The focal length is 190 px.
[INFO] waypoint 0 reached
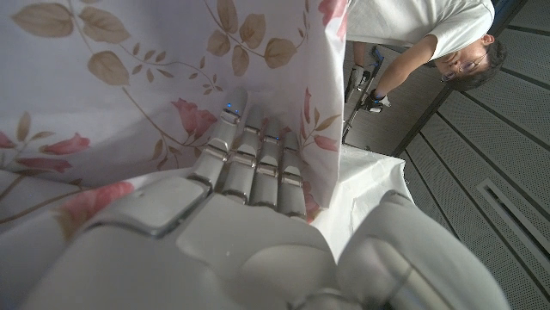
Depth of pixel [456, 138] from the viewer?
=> Roughly 1.44 metres.
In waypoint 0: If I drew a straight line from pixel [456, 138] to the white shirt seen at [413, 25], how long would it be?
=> Roughly 1.10 metres.
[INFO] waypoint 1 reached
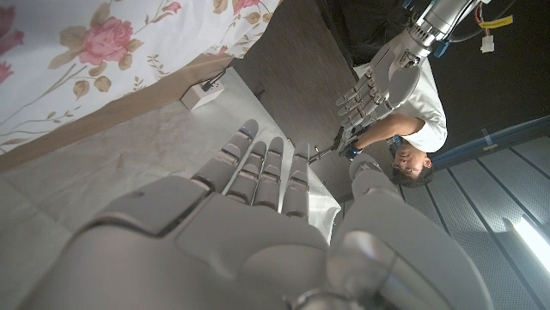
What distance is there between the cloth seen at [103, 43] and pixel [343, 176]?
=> Roughly 2.12 metres.
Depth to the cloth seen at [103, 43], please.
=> Roughly 0.18 metres.
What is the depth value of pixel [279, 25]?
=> Roughly 1.56 metres.
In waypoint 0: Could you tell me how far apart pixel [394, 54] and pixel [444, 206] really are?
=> Roughly 1.11 metres.
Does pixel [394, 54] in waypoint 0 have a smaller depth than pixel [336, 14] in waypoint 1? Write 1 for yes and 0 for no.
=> 0
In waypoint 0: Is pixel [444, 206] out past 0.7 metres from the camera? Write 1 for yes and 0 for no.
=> 1
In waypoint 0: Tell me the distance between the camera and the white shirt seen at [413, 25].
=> Roughly 0.77 metres.
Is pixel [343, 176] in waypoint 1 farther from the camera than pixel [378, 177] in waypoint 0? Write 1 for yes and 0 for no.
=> 1
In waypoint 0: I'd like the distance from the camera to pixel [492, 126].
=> Roughly 1.26 metres.
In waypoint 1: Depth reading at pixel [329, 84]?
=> Roughly 1.68 metres.
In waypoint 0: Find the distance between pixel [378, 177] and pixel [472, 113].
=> Roughly 1.28 metres.
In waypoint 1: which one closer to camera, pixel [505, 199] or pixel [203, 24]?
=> Pixel [203, 24].
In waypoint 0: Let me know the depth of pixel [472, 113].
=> Roughly 1.39 metres.
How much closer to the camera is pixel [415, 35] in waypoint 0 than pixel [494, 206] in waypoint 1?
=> 0.54 metres.
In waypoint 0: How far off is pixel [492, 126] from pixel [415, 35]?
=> Roughly 0.98 metres.
